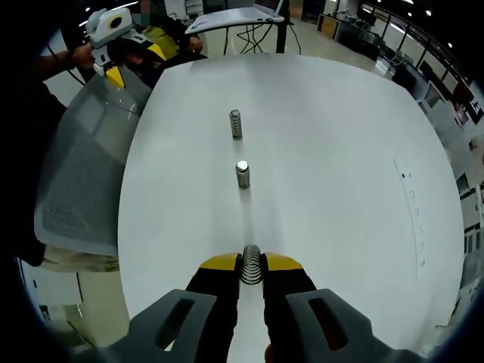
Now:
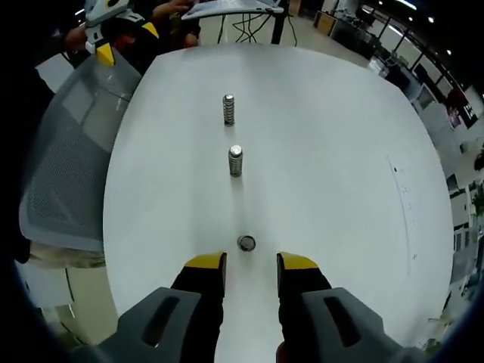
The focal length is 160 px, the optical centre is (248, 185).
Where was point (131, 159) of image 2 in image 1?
[145, 171]
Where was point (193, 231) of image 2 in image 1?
[204, 239]
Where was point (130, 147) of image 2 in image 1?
[143, 160]
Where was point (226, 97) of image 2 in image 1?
[232, 113]
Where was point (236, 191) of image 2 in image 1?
[244, 202]
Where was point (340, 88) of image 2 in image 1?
[345, 94]
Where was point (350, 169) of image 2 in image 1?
[356, 175]
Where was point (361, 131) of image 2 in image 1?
[368, 137]
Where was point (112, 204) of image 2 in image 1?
[127, 214]
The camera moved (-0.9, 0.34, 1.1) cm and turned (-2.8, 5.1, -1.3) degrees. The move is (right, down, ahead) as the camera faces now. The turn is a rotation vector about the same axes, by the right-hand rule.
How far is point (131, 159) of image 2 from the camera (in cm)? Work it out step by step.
Same point in image 1: (145, 171)
Lens distortion: too large to triangulate
Depth ≈ 21.2 cm
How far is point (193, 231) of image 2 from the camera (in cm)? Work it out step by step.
Same point in image 1: (204, 239)
Lens distortion: small
With the camera's turn undone = (204, 239) rotated by (2.8, -5.1, 1.3) degrees = (188, 231)
Shift in x = 188 - 193 = -5 px, too small to triangulate
Depth ≈ 18.7 cm
